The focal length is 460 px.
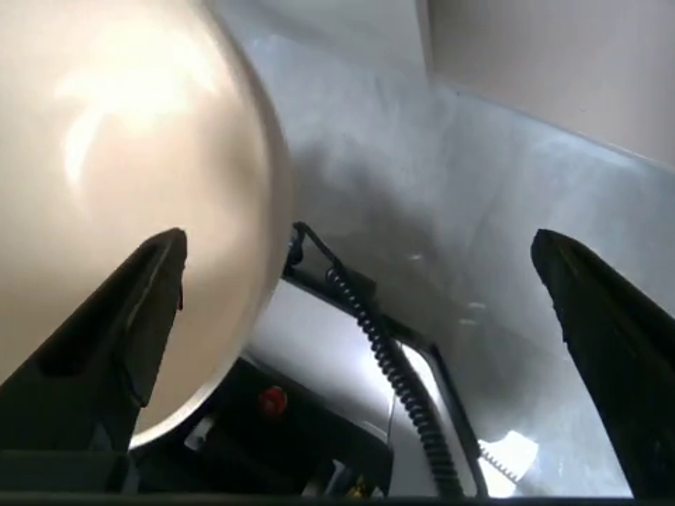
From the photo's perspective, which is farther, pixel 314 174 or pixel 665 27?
pixel 314 174

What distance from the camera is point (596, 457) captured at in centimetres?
64.3

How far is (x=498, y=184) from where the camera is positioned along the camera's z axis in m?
0.632

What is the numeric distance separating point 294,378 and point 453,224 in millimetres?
326

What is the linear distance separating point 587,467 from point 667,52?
0.539 meters

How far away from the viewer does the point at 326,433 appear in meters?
0.472

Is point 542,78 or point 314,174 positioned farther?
point 314,174

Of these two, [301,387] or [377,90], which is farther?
[377,90]

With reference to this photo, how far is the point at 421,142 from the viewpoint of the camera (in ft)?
2.131

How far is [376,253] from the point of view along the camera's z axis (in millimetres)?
685

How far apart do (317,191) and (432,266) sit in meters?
0.205

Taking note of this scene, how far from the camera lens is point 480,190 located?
63.9 cm

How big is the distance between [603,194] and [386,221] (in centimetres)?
28.9

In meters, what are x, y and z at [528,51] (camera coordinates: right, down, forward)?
(0.198, -0.211, 0.475)

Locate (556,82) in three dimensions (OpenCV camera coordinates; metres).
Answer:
(0.226, -0.177, 0.472)

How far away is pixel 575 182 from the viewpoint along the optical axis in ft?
1.992

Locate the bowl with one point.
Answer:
[51,183]

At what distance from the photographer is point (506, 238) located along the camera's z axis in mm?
639
